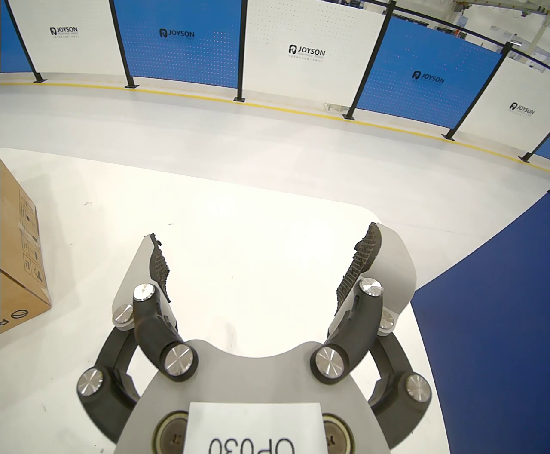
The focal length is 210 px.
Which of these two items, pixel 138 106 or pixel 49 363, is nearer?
pixel 49 363

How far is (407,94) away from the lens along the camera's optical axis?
2219mm

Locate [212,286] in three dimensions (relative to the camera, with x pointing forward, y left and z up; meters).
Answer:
(0.319, 0.076, -0.097)

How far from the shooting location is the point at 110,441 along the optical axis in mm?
194

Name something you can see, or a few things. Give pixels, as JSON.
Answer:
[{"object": "box", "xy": [19, 266]}]

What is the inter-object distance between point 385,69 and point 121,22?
284.8 cm

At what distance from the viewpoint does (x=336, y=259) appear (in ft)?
1.223

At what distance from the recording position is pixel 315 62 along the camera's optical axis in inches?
83.96

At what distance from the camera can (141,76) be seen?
2.432m

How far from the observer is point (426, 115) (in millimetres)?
2348

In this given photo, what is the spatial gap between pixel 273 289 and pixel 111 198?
1.180 ft

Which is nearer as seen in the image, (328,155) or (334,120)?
(328,155)

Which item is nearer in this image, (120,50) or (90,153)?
(90,153)

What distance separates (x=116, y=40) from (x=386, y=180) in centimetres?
314.3

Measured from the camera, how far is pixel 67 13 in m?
1.942

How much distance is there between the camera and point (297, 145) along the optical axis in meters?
1.898

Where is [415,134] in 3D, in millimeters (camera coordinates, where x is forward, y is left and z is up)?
(2430, -1915, 1099)

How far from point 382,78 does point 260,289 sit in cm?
283.7
